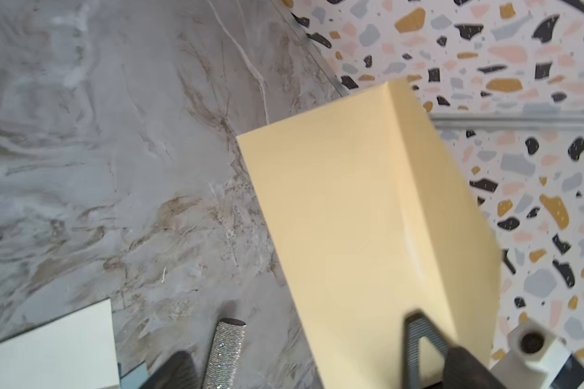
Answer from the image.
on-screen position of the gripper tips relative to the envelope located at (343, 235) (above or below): below
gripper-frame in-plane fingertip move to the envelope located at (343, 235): 0.016 m to the right, 0.037 m down
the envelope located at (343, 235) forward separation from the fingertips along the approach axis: 0.116 m
